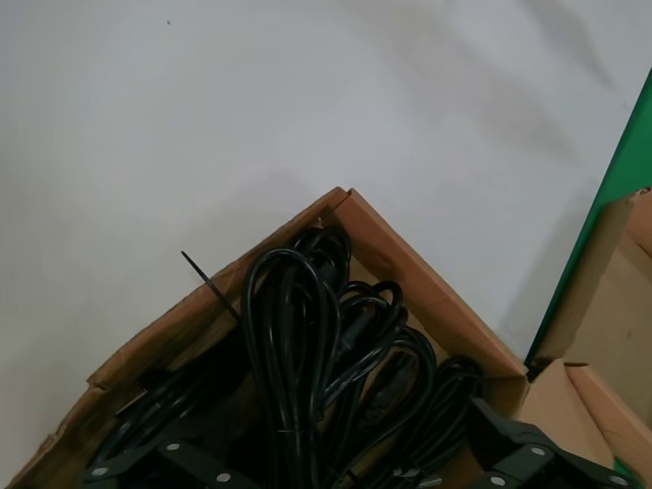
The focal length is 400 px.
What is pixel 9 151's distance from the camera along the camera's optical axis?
0.802 ft

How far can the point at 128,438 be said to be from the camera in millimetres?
193

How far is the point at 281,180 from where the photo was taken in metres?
0.309

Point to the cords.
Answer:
[306,347]

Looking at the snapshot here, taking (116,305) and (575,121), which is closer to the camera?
(116,305)

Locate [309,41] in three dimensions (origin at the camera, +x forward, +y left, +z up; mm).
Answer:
(363, 17, 188)

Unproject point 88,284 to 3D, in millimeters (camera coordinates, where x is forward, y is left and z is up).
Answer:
(239, 145, -23)

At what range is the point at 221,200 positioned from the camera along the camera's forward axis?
11.30 inches

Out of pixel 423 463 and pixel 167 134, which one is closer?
pixel 423 463

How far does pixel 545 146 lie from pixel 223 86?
354mm

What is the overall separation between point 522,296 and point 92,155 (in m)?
0.367

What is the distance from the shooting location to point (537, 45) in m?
0.503

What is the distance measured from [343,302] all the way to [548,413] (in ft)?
0.592

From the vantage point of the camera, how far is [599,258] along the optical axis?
37.9 cm

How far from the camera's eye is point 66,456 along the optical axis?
0.670ft

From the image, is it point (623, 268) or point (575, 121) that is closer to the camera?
point (623, 268)

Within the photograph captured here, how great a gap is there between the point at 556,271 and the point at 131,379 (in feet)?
1.253

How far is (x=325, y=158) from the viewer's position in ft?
1.086
